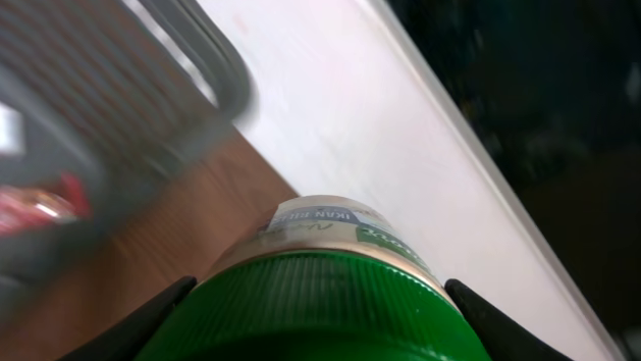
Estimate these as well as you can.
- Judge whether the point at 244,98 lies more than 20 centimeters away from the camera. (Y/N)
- Y.
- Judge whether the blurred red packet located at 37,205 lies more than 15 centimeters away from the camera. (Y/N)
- Y.
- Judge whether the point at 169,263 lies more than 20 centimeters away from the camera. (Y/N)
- Y.
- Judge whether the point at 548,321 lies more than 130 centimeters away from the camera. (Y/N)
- N.
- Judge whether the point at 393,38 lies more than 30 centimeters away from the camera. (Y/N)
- Y.
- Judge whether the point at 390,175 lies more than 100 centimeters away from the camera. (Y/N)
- N.
